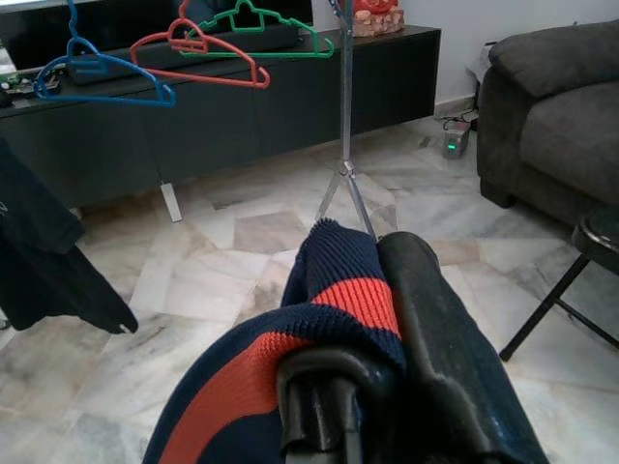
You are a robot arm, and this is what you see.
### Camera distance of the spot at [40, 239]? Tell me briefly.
Roughly 0.693 m.

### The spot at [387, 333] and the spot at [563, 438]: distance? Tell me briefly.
~0.984 m

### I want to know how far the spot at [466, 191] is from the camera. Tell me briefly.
Depth: 1.548 m.

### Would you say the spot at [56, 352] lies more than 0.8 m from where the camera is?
yes

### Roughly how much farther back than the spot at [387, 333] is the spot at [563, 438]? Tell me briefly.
Just about 0.734 m.

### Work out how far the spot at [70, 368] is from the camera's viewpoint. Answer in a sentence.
It's 1.034 m away.

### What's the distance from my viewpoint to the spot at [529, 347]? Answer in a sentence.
The camera is 0.950 m from the spot at [529, 347].

